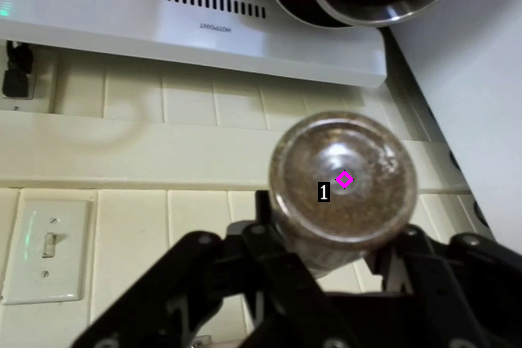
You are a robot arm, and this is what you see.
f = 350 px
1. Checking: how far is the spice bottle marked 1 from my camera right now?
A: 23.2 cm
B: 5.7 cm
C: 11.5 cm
C
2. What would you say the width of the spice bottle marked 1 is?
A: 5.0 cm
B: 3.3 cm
A
